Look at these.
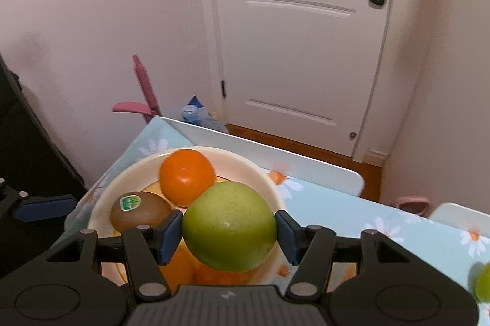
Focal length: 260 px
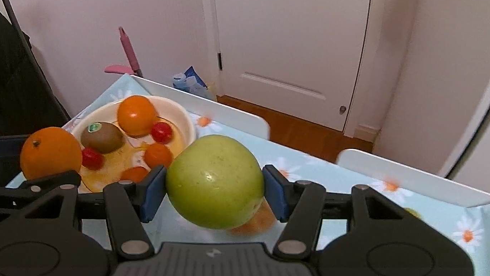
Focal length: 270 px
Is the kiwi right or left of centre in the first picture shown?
left
